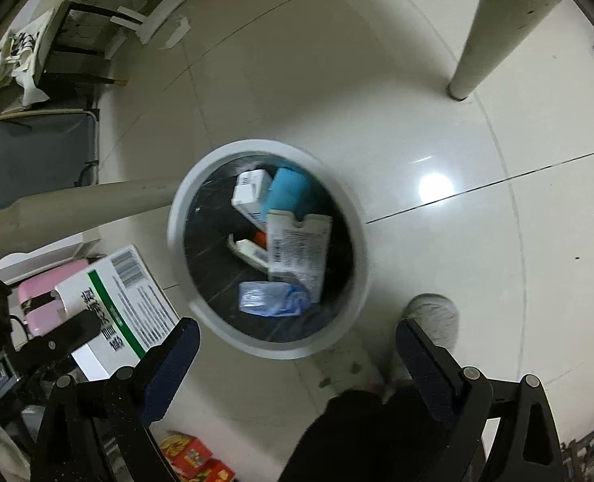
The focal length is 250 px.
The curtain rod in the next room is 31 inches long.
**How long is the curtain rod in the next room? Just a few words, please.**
31 inches

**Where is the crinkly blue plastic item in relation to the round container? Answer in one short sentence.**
The crinkly blue plastic item is inside the round container.

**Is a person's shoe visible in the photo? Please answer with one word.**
Yes

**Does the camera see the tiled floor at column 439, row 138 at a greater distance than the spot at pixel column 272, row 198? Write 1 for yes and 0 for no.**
1

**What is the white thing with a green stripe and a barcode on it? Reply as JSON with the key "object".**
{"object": "box"}

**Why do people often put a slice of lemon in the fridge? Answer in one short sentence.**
A slice of lemon can help freshen the smell inside the fridge.

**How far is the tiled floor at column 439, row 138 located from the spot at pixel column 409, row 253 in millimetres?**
219

